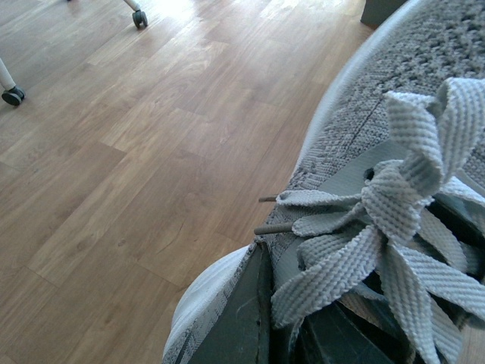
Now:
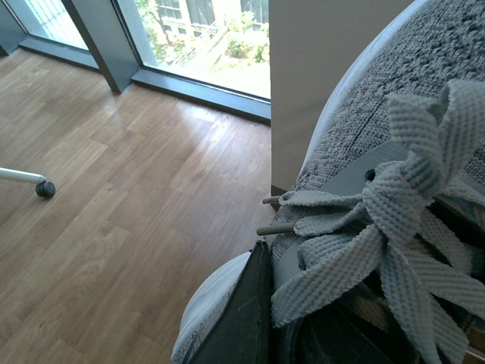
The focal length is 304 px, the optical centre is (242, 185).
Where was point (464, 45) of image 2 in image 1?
on the gripper
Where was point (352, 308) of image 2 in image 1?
on the gripper
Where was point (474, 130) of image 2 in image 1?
on the gripper
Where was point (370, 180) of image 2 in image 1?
on the gripper
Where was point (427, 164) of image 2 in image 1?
on the gripper
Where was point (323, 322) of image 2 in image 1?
on the gripper
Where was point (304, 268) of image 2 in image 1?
on the gripper
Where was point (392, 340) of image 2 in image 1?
on the gripper
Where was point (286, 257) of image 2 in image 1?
on the gripper
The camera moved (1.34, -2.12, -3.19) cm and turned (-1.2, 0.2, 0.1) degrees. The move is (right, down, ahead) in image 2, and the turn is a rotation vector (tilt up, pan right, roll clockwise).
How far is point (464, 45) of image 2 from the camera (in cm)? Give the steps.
Same point in image 1: it moves with the camera, so can't triangulate
Depth by eye ≈ 9.3 cm
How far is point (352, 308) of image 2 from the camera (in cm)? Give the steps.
Same point in image 1: it moves with the camera, so can't triangulate
Depth by eye ≈ 7.4 cm
